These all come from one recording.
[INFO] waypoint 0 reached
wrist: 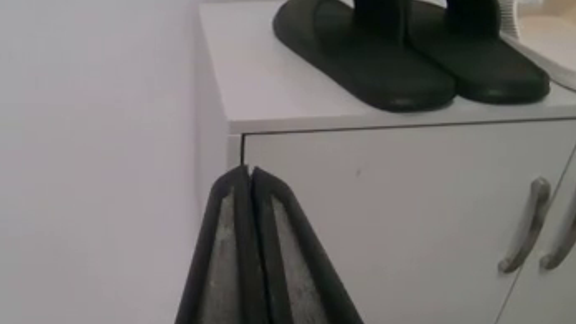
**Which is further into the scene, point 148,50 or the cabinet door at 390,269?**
Point 148,50.

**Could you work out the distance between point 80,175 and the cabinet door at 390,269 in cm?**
Roughly 39.2 centimeters.

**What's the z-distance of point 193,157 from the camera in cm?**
Roughly 65.6 centimeters.

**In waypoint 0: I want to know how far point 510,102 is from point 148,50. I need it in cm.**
Roughly 36.5 centimeters.

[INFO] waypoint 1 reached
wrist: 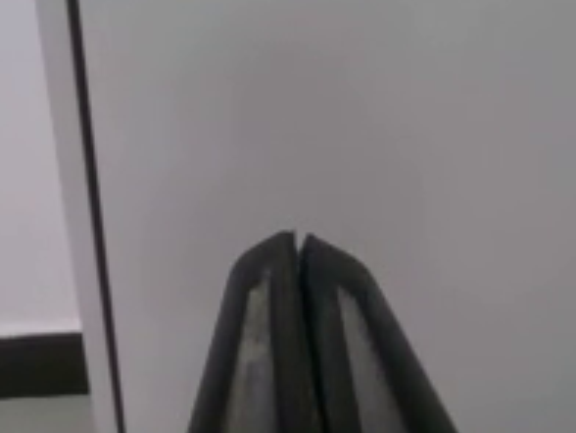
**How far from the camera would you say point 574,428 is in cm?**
Roughly 43.8 centimeters.

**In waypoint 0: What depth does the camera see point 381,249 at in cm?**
Roughly 42.5 centimeters.

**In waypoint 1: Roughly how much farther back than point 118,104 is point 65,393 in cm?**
Roughly 42.4 centimeters.

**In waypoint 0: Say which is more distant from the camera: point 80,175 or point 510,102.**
Point 80,175.

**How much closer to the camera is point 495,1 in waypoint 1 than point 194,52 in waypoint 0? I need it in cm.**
30.4 centimeters.

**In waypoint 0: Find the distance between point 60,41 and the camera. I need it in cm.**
Roughly 55.7 centimeters.

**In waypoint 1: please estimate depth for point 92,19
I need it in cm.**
Roughly 27.4 centimeters.

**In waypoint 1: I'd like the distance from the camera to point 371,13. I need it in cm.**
Roughly 28.8 centimeters.

